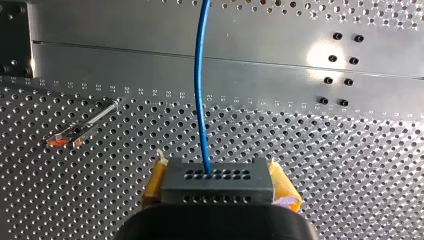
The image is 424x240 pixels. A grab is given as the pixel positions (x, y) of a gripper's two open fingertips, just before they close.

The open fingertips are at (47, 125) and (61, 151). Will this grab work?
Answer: Yes

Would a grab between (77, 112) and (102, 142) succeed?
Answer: Yes

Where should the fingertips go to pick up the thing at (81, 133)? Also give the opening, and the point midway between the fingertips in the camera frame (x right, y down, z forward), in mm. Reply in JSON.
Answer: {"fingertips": [[53, 117], [78, 153]], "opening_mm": 53, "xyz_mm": [-181, 9, 373]}

